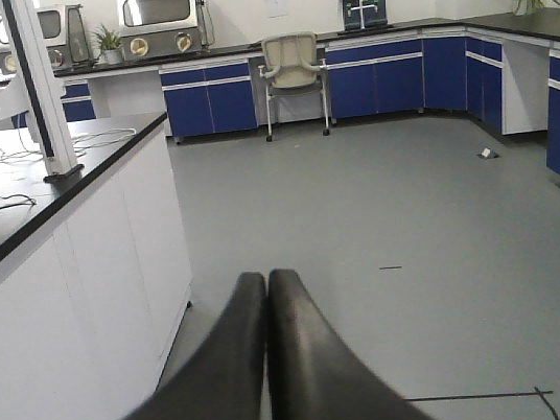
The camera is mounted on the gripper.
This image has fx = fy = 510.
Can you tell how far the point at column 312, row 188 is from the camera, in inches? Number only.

123.9

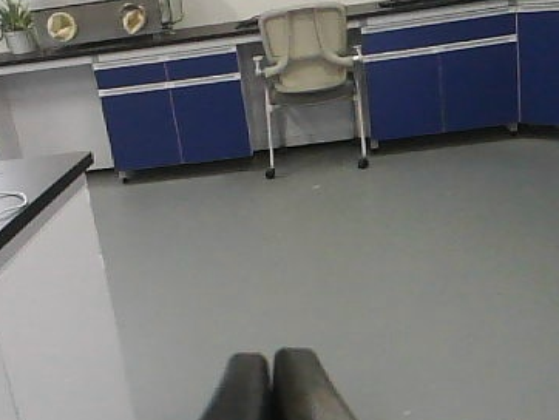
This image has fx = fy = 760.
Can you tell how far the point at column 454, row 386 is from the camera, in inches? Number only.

76.7

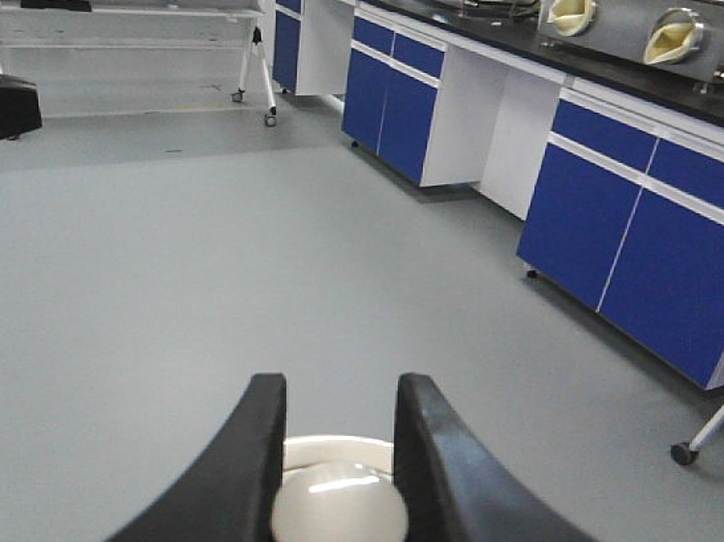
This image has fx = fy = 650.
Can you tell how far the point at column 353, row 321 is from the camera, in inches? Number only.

78.9

